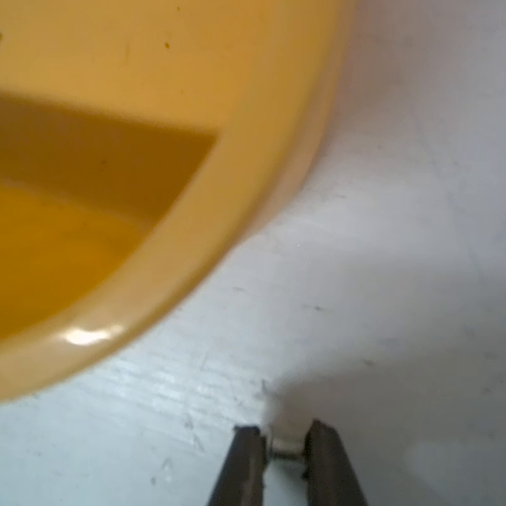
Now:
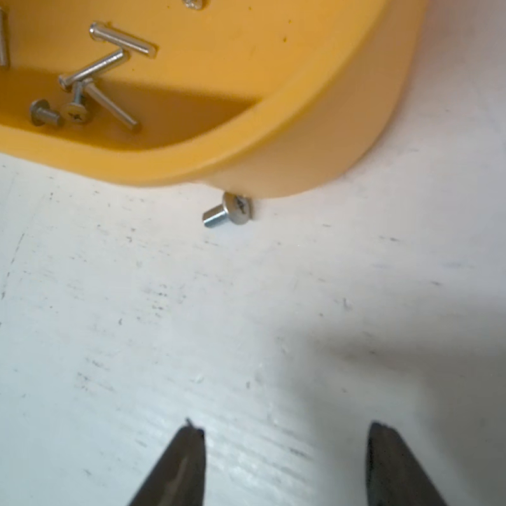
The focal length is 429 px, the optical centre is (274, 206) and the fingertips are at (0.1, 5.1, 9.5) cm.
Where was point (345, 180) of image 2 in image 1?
[260, 233]
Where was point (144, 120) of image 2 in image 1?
out of view
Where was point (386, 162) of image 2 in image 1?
[307, 210]
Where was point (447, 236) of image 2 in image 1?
[380, 306]
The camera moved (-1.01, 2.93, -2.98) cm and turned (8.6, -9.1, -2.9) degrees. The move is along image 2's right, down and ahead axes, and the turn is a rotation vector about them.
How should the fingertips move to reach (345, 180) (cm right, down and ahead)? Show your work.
Match in image 1: (260, 233)
Lens distortion: small
With the camera's turn undone = (260, 233) rotated by (-8.6, 9.1, 2.9) degrees = (326, 300)
Disparity in y = 300 - 180 = 120 px
Pixels from centre = 300 - 206 = 94 px
Depth = (focal length * move down - pixels from centre * move ahead) / disparity = (429 * 2.93 - 94 * (-2.98)) / 120 = (1256.97 - (-280.12)) / 120 = 1537.09 / 120 = 12.8 cm
Right of the camera = (x - centre x) * depth / focal length = (345 - 274) * 12.8 / 429 = 2.1 cm
Down from the camera = (y - centre y) * depth / focal length = (180 - 206) * 12.8 / 429 = -0.8 cm
Offset = (right, down, depth) - fingertips = (2.1, -0.8, 12.8) - (0.1, 5.1, 9.5) = (2.0, -5.9, 3.3) cm
Between the fingers? no
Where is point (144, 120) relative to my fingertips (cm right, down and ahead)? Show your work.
Match in image 1: out of view, so can't triangulate
Depth by eye: about 16.5 cm
Right of the camera: about -5.0 cm
Down from the camera: about -3.1 cm
Offset = (right, down, depth) - fingertips = (-5.0, -3.1, 16.5) - (0.1, 5.1, 9.5) = (-5.1, -8.2, 7.0) cm
Between the fingers? no
